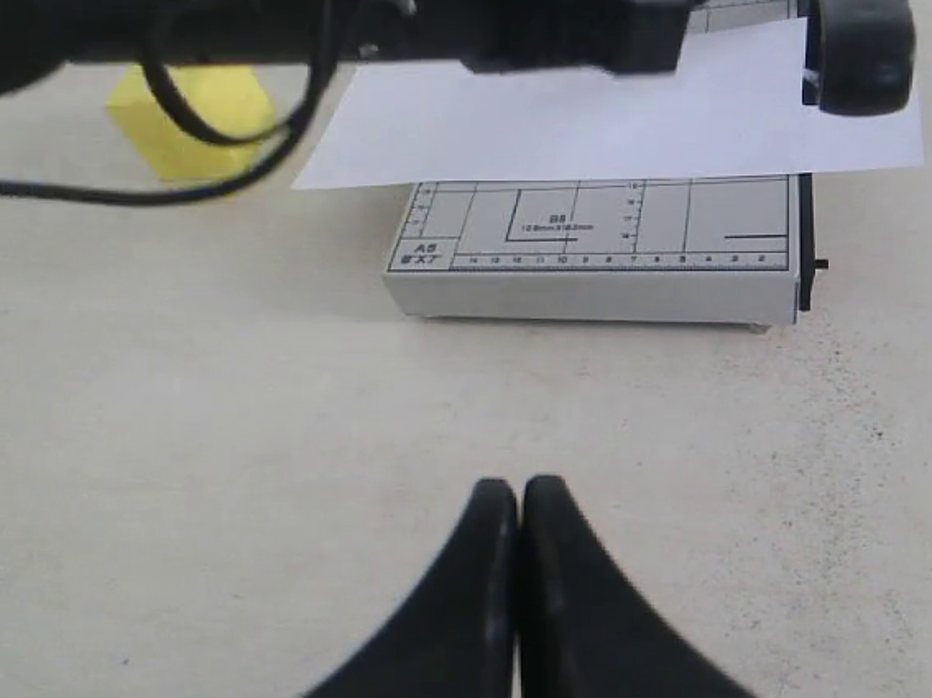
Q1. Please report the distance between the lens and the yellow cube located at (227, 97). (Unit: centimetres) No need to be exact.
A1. 48

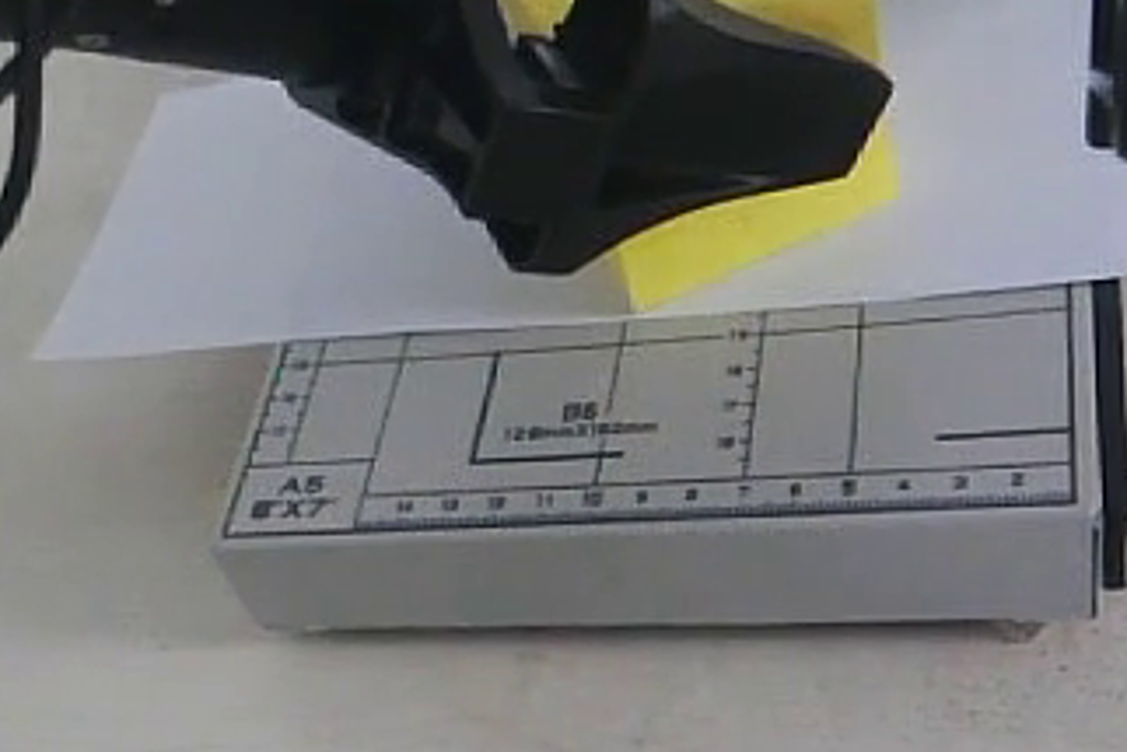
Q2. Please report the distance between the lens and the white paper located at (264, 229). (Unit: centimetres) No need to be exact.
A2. 43

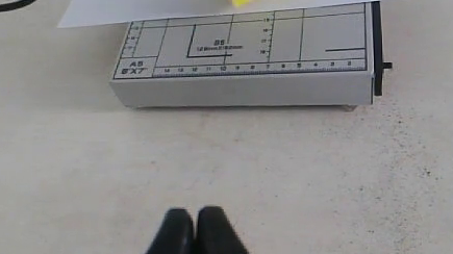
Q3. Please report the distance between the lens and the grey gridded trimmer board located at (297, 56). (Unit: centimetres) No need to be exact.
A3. 33

